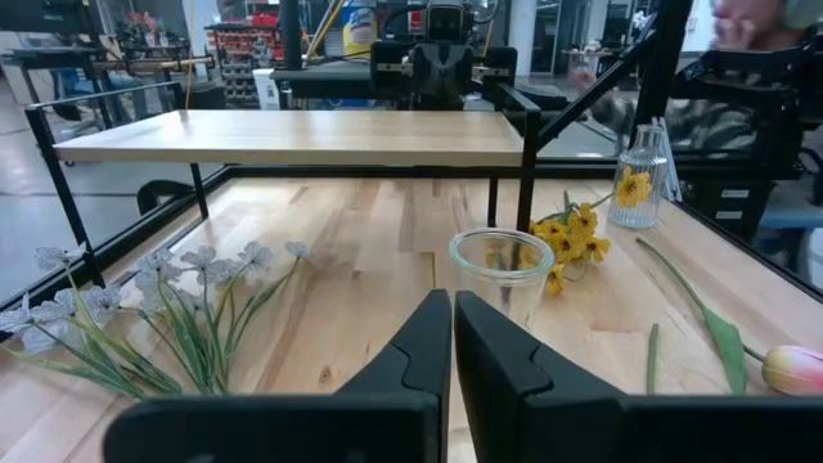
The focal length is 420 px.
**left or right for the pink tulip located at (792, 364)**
The lateral correction needed for the pink tulip located at (792, 364) is to the right.

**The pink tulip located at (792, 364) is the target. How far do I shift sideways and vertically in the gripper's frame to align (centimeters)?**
To line the gripper up with the pink tulip located at (792, 364) in its own frame, it should move 26.6 centimeters to the right and 13.6 centimeters down.

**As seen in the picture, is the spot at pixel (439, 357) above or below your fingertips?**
In the picture, the spot at pixel (439, 357) is below the fingertips.

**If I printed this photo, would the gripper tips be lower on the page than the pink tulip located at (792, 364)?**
No.

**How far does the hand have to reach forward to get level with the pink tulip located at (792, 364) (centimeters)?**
The fingertips would draw level with the pink tulip located at (792, 364) after a forward move of 15.6 centimeters.

